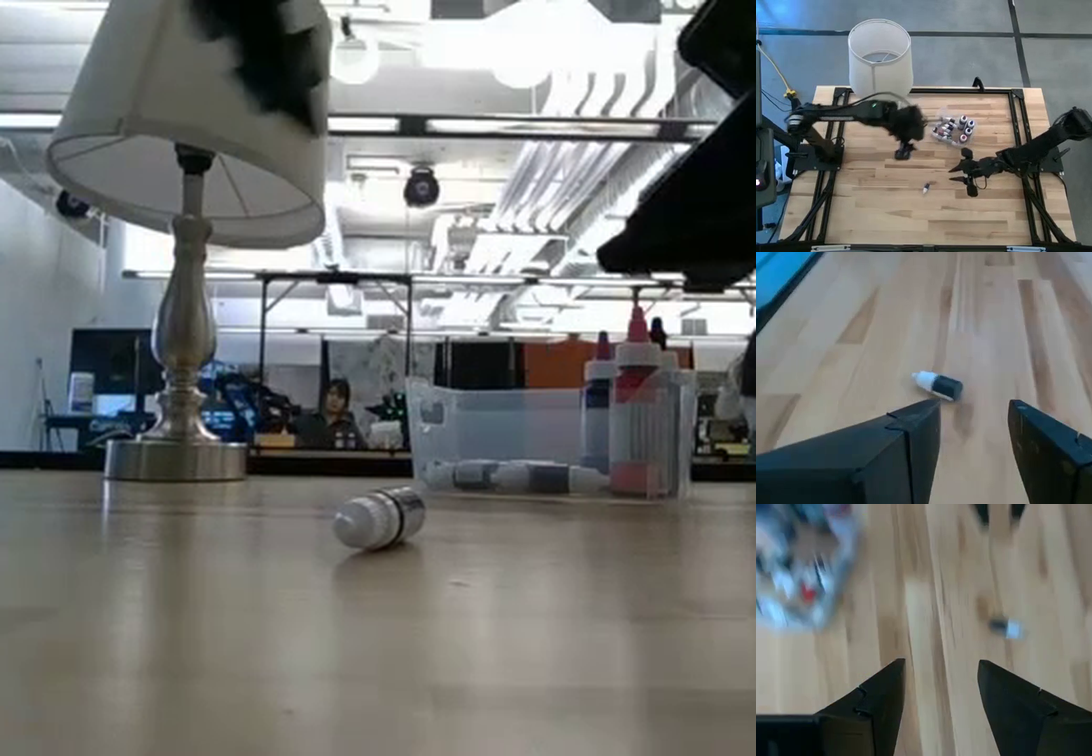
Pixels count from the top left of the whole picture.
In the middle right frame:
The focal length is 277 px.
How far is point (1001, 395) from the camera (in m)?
0.246
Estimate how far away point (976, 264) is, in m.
0.410
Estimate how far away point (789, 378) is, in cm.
27.3
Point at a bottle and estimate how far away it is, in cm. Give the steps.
Location: (939, 385)
Opposite edges: (933, 394), (939, 374)
Apparent size = sqrt((939 - 933)^2 + (394 - 374)^2) = 21 px
Real size: about 1.9 cm
Depth = focal length * real size / apparent size = 277 * 1.9 / 21 = 25.1 cm
